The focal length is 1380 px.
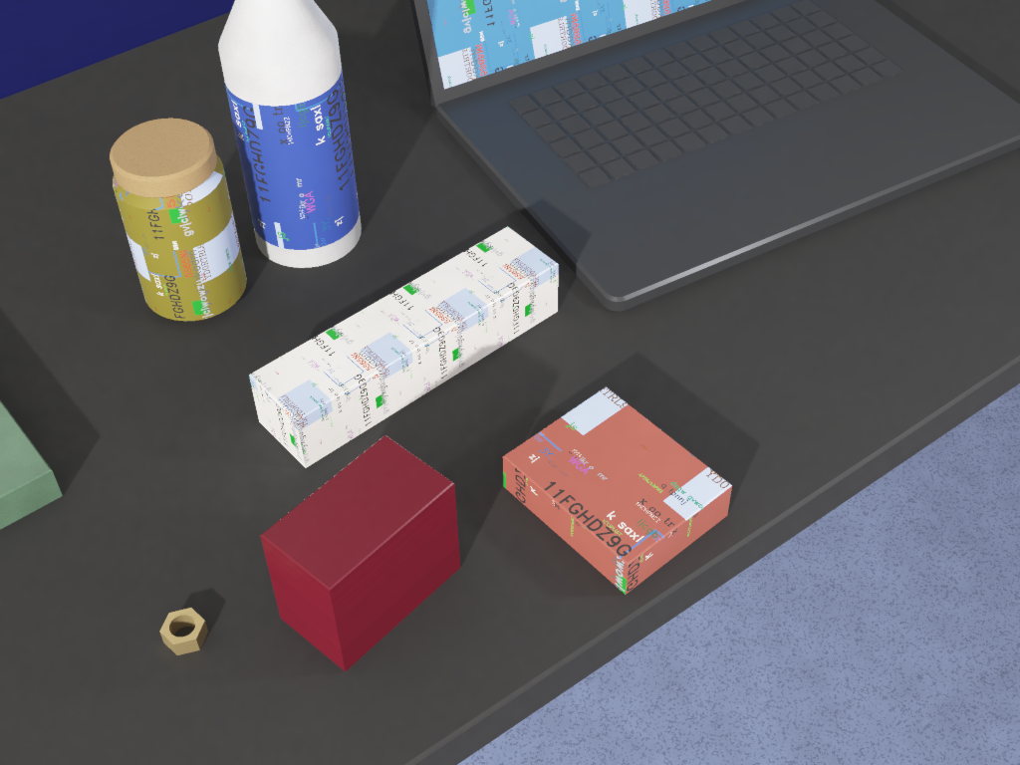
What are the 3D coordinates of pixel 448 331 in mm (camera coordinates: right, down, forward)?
(-35, -29, 778)

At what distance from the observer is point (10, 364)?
820 mm

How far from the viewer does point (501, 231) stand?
0.83 metres

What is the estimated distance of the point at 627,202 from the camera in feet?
2.93

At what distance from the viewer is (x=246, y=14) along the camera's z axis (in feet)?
2.50

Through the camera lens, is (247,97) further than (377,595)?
Yes

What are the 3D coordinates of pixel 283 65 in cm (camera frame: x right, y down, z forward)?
(-12.6, -17.7, 76.8)

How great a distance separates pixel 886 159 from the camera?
921 millimetres

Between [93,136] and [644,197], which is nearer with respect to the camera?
[644,197]

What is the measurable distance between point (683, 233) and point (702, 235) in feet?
0.04

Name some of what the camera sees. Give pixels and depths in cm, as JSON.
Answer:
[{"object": "jar", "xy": [178, 218], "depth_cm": 77.7}]

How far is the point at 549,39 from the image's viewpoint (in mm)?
992

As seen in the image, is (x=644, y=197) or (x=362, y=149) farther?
(x=362, y=149)

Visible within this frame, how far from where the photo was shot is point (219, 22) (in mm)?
1070

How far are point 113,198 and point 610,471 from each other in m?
0.41

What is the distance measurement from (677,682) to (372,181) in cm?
95.3

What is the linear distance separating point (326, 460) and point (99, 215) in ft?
0.90

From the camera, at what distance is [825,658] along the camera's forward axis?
1.71 metres
